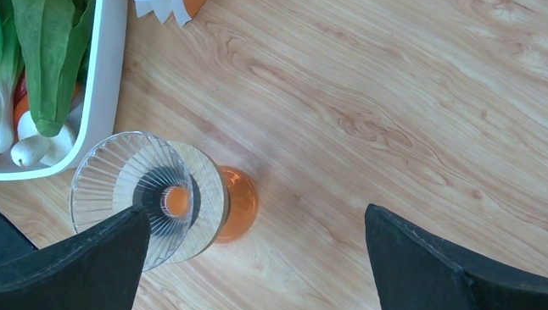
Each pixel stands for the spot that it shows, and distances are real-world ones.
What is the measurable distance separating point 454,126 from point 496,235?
0.385 ft

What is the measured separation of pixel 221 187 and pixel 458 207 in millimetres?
256

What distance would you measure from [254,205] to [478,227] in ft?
0.766

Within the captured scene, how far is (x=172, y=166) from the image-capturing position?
28.3 centimetres

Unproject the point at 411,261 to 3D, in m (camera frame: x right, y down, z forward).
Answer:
(0.039, 0.030, 0.103)

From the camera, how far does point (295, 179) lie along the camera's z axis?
0.416 metres

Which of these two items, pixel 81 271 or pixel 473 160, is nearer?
pixel 81 271

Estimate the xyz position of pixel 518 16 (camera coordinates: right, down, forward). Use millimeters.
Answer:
(255, -144, 395)

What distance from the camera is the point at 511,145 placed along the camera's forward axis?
37.8 centimetres

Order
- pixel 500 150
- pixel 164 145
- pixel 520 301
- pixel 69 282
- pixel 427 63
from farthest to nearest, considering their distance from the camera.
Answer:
pixel 427 63 > pixel 500 150 > pixel 164 145 > pixel 69 282 > pixel 520 301

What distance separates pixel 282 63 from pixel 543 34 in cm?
27.1

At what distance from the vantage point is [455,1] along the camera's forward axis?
409 millimetres

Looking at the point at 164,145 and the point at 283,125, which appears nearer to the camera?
the point at 164,145

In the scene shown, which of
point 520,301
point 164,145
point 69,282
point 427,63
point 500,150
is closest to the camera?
point 520,301

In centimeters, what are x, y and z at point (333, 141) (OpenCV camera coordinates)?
(6.7, -1.4, 41.4)

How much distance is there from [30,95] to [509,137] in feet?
1.691

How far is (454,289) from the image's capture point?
0.080 m

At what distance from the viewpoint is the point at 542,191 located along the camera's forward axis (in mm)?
367

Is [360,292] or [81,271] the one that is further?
[360,292]

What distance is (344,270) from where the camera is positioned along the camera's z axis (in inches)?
15.46

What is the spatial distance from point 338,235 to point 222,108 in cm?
20.2

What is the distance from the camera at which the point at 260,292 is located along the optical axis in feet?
1.334

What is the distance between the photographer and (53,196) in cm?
47.7
